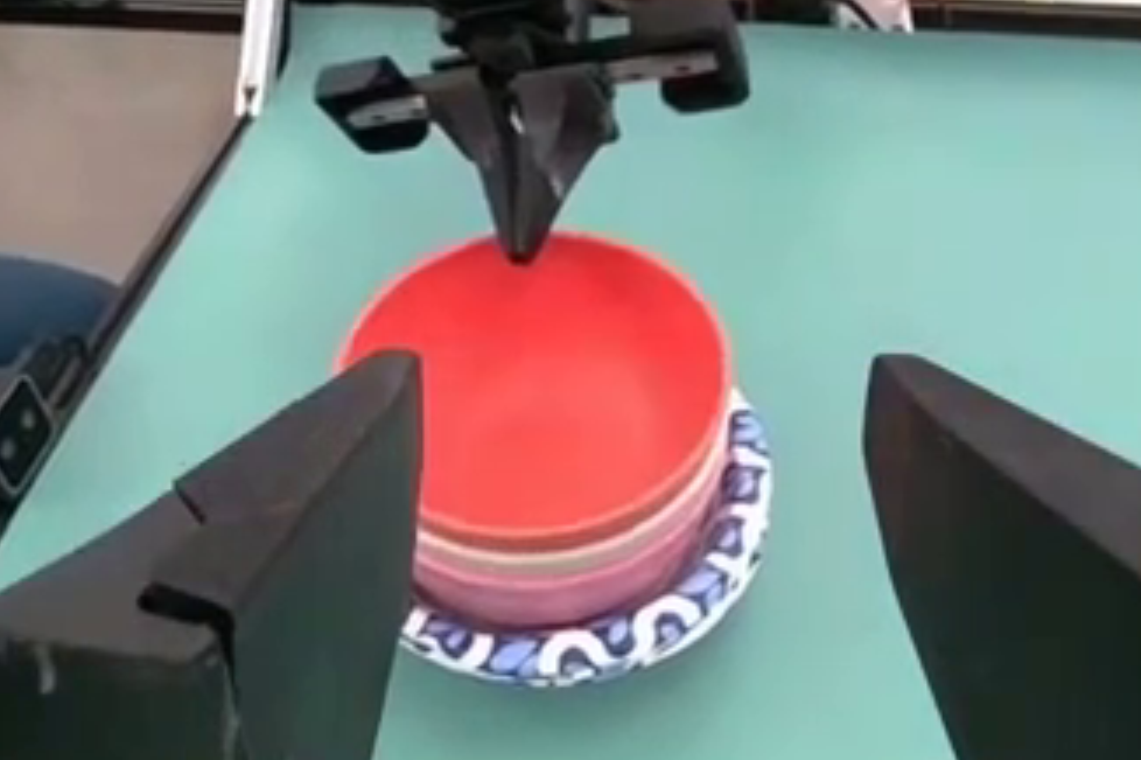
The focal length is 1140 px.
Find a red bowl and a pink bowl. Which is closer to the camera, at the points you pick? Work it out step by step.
Red bowl: at (572, 348), depth: about 46.9 cm
Pink bowl: at (516, 604), depth: about 40.6 cm
Comparison: 40.6 < 46.9
Closer: pink bowl
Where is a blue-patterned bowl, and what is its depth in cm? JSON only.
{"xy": [610, 646], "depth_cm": 40.3}
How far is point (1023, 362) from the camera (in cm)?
56.7
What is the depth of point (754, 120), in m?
0.74
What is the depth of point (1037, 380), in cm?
55.6
